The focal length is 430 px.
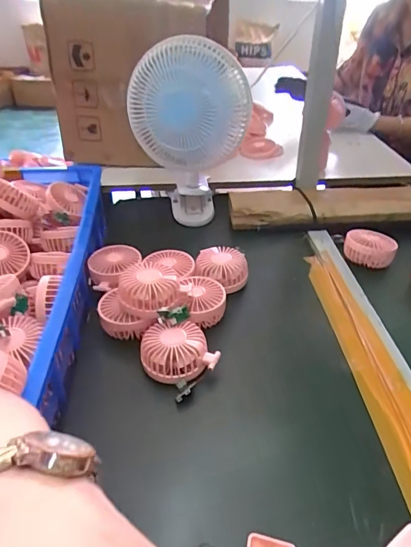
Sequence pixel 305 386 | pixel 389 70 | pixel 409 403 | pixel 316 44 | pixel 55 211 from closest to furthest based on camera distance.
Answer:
pixel 409 403, pixel 305 386, pixel 316 44, pixel 55 211, pixel 389 70

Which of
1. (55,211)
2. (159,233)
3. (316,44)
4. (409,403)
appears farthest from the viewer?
(159,233)

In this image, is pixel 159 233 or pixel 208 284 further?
pixel 159 233

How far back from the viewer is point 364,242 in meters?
0.74

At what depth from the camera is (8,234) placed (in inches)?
27.05

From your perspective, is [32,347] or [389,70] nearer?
[32,347]

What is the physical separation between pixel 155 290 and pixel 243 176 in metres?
0.53

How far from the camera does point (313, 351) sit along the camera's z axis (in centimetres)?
60.8

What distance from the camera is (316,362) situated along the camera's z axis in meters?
0.58

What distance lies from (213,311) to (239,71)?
363 millimetres

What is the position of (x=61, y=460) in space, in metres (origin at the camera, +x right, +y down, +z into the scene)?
(-0.055, 0.071, 0.162)

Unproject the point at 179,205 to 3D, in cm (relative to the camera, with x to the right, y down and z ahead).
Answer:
(-5.3, -14.2, 88.8)

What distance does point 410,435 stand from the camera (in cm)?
47.5

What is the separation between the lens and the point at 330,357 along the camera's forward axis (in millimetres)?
588

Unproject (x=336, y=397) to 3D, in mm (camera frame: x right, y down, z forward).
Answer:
(162, 154, 529)

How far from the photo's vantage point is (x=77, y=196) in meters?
0.81

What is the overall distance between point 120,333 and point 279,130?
0.95 m

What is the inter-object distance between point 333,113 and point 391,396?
58.7 centimetres

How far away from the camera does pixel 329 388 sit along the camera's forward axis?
542 mm

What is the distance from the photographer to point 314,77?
755 millimetres

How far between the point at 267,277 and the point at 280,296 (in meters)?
0.06

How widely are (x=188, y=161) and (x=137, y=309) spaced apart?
1.000 ft

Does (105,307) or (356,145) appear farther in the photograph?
(356,145)
